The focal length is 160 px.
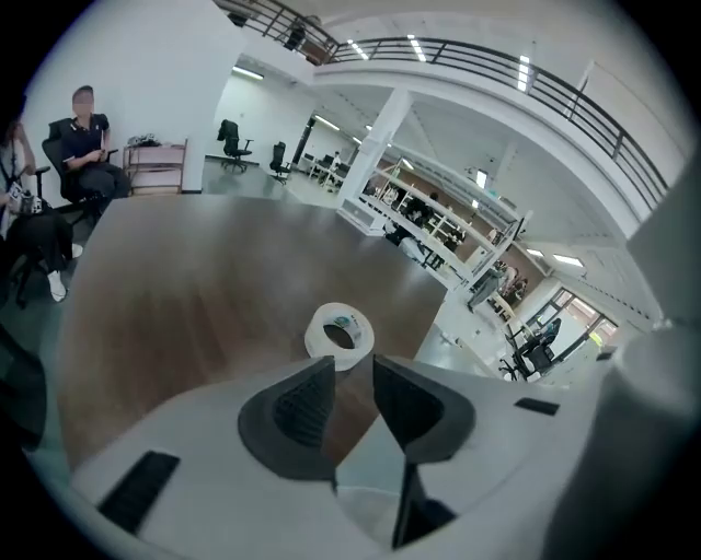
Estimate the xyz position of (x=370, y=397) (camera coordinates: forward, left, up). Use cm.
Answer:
(24.6, -3.2, -21.0)

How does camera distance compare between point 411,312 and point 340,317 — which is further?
point 411,312

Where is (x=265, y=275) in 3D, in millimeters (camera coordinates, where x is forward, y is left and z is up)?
(351, 197, 2)

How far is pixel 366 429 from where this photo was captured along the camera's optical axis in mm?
199

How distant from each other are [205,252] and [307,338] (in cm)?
31.0

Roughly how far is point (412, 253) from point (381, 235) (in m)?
1.271

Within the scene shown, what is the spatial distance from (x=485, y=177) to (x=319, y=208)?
3688 millimetres

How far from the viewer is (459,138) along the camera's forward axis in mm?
2372

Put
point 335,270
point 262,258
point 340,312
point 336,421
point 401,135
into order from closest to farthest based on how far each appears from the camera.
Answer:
point 336,421
point 340,312
point 262,258
point 335,270
point 401,135

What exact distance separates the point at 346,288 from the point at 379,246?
45.9 cm

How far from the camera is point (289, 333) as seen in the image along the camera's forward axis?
0.277m

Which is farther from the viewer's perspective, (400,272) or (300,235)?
(400,272)

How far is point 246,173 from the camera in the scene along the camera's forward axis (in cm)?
340.4

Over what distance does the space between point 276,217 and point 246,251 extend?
264mm

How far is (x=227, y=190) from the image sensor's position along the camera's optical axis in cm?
232.0

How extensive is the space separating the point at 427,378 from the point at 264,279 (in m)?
0.360

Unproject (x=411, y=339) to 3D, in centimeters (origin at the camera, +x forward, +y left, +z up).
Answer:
(41.1, -15.8, -17.0)

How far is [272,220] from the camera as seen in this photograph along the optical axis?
0.547m

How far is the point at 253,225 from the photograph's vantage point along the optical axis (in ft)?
1.543

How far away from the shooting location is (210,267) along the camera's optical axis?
0.287 meters

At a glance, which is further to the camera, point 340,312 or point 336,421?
point 340,312

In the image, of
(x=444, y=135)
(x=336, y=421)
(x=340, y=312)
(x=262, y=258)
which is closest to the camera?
(x=336, y=421)

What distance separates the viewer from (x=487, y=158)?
89.96 inches
